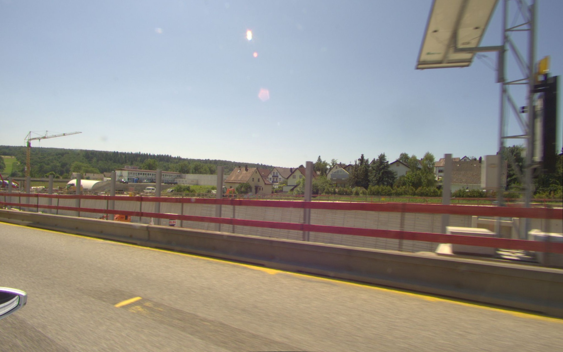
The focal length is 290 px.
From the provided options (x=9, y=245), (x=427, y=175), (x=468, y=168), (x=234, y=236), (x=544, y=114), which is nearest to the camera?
(x=544, y=114)

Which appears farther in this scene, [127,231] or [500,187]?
[127,231]

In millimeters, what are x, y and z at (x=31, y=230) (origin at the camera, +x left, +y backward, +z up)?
(8489, -9756, -1591)

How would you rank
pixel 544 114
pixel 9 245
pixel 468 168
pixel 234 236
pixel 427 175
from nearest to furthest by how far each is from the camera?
pixel 544 114 → pixel 9 245 → pixel 234 236 → pixel 468 168 → pixel 427 175

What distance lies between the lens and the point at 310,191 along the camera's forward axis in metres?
11.8

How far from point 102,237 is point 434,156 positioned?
7033cm

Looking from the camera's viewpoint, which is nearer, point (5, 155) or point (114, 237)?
point (114, 237)

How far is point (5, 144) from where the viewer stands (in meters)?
11.0

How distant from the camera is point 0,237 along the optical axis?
8469mm

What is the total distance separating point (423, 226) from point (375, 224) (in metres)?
4.62

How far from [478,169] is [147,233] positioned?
6717cm

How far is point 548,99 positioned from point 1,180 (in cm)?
1624

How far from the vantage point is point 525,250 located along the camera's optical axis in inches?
954

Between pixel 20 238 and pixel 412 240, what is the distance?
29.4m

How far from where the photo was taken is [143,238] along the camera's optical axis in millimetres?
7481

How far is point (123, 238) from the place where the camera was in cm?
783

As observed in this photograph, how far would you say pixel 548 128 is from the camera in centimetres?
469

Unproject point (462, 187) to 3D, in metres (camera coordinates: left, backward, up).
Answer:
(-33.97, -53.99, -1.14)

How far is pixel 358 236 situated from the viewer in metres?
31.8

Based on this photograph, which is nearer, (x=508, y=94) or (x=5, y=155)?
(x=508, y=94)

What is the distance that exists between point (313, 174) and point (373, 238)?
71.0 feet

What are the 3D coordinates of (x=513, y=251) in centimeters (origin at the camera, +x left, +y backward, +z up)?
(-1955, -2430, -568)

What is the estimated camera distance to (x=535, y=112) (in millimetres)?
5166
